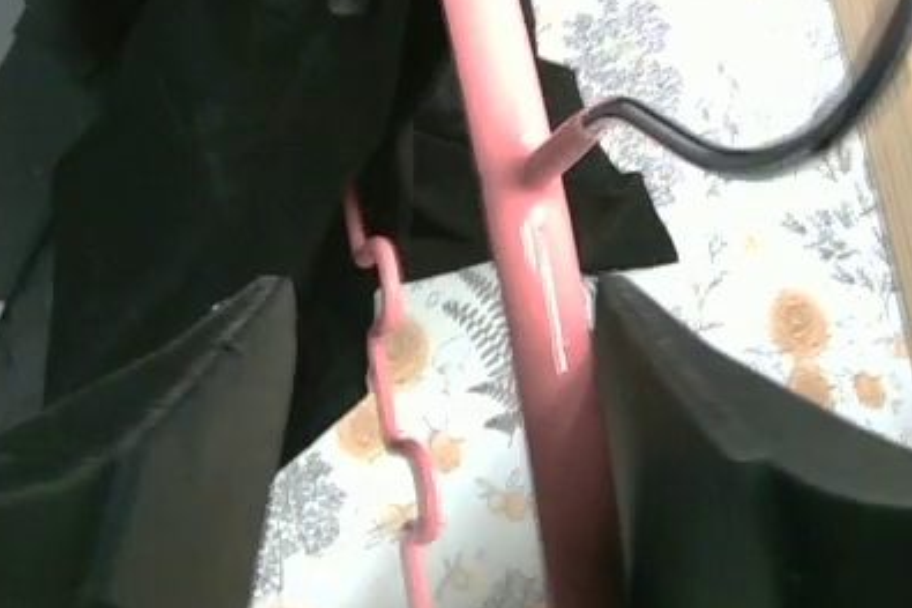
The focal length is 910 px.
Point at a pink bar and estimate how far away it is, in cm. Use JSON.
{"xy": [529, 227], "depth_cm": 11.9}
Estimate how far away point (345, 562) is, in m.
0.417
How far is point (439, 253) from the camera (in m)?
0.475
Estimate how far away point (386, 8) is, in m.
0.165
